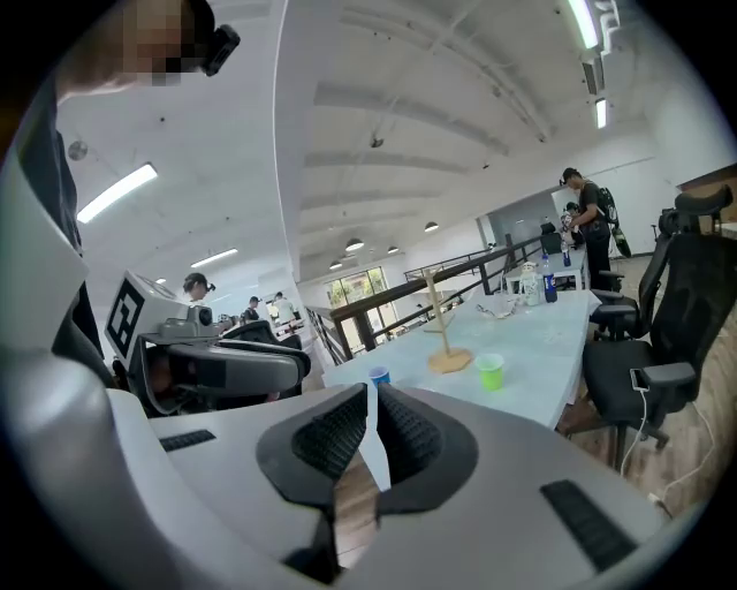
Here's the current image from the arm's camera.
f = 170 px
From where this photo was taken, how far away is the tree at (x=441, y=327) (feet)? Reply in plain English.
The distance from the camera to the tree at (x=441, y=327) is 1.9 feet.

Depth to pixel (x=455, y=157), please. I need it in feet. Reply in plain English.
From where the picture was taken, pixel (x=455, y=157) is about 12.3 feet away.

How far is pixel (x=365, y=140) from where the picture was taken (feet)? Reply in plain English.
Seen from the camera, pixel (x=365, y=140) lies at a depth of 8.7 feet.

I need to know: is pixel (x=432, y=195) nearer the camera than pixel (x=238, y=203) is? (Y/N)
N

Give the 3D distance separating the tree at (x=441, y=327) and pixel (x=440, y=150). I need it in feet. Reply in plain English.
Going straight from the tree at (x=441, y=327) to pixel (x=440, y=150) covers 16.0 feet.

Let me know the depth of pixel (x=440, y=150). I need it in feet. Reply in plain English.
Along the camera's viewing axis, pixel (x=440, y=150) is 11.1 feet out.

